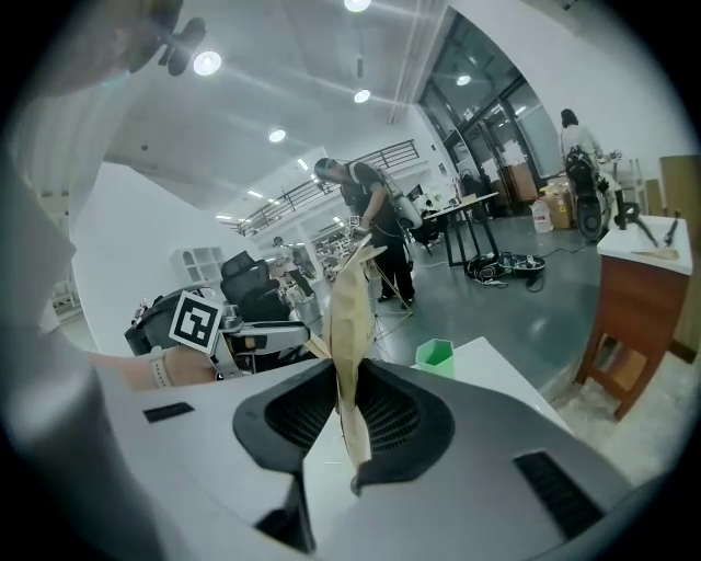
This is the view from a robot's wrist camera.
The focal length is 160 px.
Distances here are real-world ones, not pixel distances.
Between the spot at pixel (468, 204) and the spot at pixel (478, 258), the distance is 60 centimetres.
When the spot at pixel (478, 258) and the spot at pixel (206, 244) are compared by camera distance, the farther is the spot at pixel (206, 244).
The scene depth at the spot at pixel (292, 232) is 622 centimetres.
